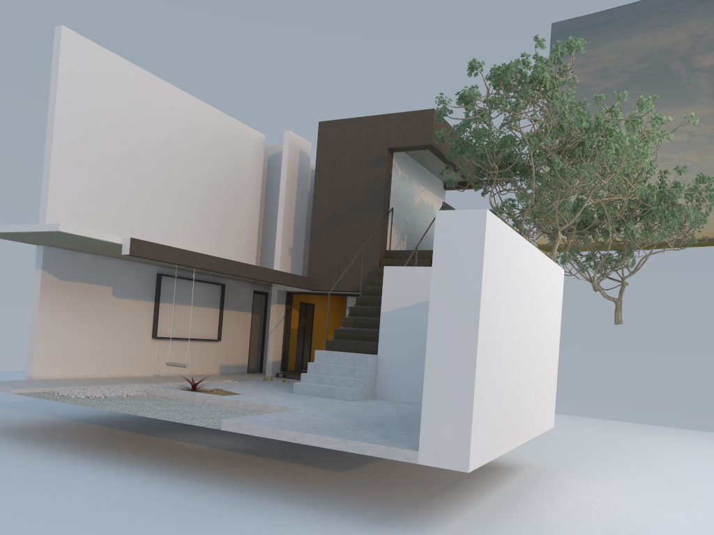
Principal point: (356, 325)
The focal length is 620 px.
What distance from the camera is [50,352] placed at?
10183 mm

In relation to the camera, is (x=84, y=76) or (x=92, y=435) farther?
(x=84, y=76)

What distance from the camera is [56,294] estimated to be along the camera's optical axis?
10228 millimetres

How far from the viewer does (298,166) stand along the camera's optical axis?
48.7 ft

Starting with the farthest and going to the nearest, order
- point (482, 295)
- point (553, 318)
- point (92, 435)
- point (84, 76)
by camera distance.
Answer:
point (84, 76)
point (92, 435)
point (553, 318)
point (482, 295)

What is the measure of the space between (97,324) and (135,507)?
5.97m

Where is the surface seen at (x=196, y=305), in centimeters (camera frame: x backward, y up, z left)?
(-1316, 43, 342)

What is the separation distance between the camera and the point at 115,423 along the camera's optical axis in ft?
34.5

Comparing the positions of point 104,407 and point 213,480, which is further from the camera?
point 104,407

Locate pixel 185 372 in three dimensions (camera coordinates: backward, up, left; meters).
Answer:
(-12.99, -0.99, 3.63)

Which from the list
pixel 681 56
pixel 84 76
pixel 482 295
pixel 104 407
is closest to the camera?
pixel 482 295

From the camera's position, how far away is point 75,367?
418 inches

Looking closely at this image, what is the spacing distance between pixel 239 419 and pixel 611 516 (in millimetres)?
4257

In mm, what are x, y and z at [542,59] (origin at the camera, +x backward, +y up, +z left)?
(-8564, 3705, -2575)

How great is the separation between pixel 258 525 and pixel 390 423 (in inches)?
94.1

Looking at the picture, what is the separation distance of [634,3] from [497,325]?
21343 mm

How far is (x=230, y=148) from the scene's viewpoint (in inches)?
546

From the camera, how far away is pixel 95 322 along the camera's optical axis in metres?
10.9

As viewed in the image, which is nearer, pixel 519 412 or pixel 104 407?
pixel 519 412

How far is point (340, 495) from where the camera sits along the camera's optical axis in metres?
6.83

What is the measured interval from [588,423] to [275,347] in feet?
26.6

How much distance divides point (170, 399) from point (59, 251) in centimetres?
338

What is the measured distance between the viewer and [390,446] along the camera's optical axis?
5832 millimetres
